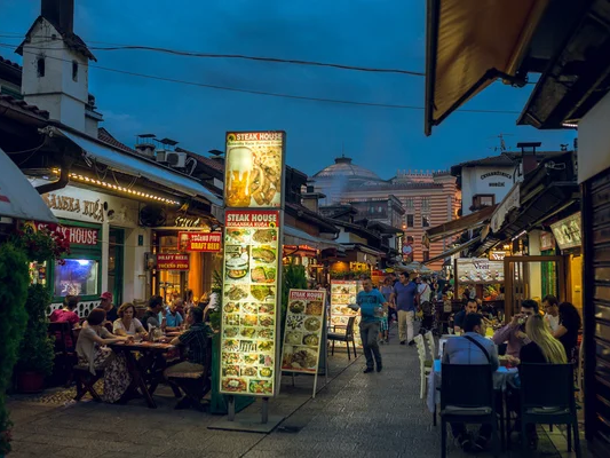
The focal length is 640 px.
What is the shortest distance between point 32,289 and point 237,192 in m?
3.78

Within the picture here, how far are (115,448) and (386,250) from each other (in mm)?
46460

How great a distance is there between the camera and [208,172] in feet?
78.5

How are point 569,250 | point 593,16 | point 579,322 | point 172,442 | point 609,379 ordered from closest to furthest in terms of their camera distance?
point 593,16 < point 609,379 < point 172,442 < point 579,322 < point 569,250

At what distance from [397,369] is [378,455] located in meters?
6.17

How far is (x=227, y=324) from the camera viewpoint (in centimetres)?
799

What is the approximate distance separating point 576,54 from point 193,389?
6.49 meters

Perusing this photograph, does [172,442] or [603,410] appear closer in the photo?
[603,410]

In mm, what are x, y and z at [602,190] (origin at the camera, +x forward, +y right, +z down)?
(4961, 2312, -298)

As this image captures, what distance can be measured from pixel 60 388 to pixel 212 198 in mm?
4578

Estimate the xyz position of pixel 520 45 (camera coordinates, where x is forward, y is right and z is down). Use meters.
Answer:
(4.83, 1.63, -1.39)

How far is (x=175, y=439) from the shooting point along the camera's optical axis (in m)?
7.17

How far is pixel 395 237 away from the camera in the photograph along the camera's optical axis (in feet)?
239

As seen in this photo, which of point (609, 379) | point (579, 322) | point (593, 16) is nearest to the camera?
point (593, 16)

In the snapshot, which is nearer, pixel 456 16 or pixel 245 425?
pixel 456 16

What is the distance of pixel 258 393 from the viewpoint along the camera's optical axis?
7.89 meters

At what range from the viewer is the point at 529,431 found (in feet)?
23.3

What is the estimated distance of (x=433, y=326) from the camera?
1971cm

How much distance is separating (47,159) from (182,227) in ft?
22.5

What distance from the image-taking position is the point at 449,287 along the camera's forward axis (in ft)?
108

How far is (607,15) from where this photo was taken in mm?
3790

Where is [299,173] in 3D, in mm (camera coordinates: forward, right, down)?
(35561, -323, -3106)

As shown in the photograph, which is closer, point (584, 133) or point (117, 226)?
point (584, 133)
